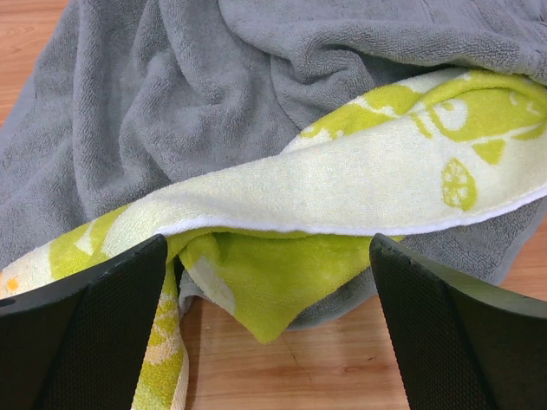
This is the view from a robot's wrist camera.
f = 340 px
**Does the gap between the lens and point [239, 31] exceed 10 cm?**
yes

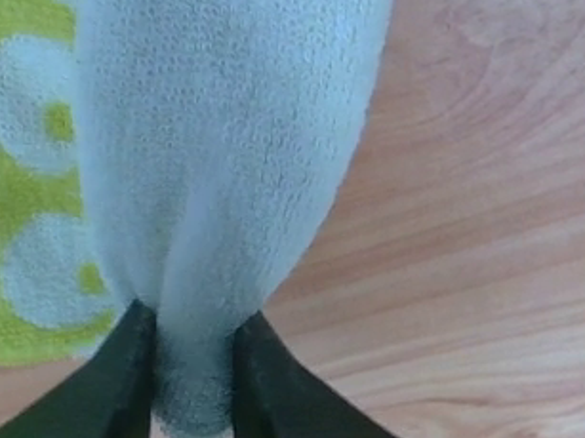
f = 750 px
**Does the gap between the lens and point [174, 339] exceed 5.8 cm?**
yes

